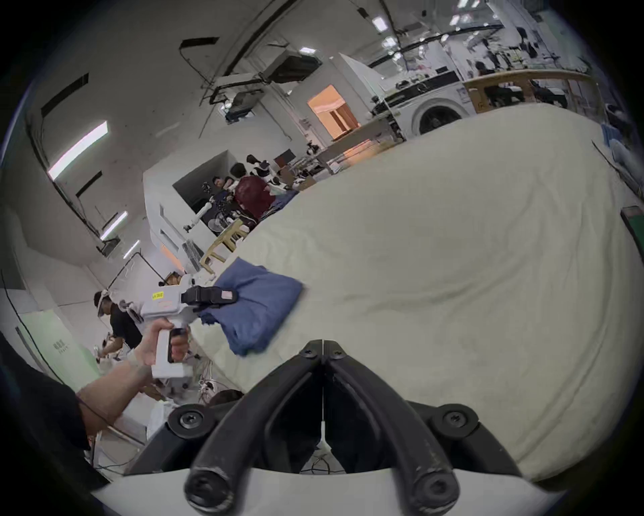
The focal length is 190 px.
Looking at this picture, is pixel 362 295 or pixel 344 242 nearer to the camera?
pixel 362 295

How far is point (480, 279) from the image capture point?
16.6 centimetres

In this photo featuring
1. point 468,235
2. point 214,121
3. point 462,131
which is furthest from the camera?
point 214,121

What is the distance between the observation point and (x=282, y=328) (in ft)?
1.055

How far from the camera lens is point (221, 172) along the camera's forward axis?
4987 mm

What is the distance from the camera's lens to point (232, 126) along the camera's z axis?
4447mm

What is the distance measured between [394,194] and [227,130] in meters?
6.035

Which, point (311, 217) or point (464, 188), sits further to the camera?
point (311, 217)

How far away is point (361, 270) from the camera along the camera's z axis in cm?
31.1

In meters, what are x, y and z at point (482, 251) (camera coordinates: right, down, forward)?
(0.204, -0.009, 0.186)

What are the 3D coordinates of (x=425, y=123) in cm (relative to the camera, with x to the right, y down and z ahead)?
(74.3, -96.5, 101.5)

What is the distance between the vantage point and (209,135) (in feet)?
12.953

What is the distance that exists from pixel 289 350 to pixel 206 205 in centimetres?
325.0

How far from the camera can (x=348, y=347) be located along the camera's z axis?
213 mm

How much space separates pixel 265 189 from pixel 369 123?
1.642 meters

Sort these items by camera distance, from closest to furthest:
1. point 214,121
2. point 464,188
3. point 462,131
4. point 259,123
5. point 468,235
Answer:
point 468,235 → point 464,188 → point 462,131 → point 214,121 → point 259,123

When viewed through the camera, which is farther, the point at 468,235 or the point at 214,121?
the point at 214,121

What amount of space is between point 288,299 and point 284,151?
6419mm

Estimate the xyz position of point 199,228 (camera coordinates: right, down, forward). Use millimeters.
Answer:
(-2767, -663, 3711)

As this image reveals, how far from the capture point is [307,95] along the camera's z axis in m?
4.798

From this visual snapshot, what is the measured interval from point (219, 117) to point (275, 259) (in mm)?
6429

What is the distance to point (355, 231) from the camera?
41.9cm

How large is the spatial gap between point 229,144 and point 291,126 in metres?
2.099
